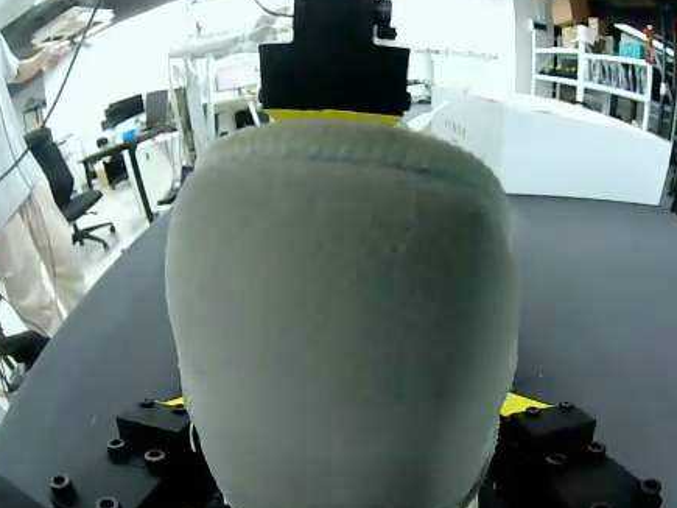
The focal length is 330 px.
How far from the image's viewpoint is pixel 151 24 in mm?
3188

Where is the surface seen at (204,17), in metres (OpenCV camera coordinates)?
(-0.769, -1.326, 1.387)

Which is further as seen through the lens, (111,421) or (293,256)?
(111,421)

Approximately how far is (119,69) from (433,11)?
14.154ft

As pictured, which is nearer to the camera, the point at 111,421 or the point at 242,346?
the point at 242,346

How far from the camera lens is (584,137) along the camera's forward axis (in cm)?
27.7

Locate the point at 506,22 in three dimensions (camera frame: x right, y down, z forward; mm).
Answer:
(2230, -3247, 3277)

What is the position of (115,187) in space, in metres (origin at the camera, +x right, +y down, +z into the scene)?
(-2.976, -0.914, 3.615)

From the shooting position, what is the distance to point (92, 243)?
7.273 ft

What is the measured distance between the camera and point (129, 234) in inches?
88.65

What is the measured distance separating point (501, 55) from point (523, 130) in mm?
4603

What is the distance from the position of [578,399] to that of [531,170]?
0.892ft

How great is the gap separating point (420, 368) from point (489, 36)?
4884mm

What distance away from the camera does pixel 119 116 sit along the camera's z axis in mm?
3268

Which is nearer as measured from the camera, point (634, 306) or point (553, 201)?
point (634, 306)

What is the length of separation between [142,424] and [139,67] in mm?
5139

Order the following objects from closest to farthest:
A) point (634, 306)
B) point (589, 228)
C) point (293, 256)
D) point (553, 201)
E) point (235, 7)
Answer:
1. point (293, 256)
2. point (634, 306)
3. point (589, 228)
4. point (553, 201)
5. point (235, 7)

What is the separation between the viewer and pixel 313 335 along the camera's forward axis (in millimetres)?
47

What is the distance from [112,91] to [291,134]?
5.25 meters

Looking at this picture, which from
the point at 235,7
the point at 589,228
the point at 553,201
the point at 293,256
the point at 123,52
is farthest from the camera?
the point at 123,52

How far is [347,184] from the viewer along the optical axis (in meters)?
0.05

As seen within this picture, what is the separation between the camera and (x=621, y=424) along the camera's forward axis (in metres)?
0.09

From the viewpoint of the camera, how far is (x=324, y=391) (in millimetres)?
48
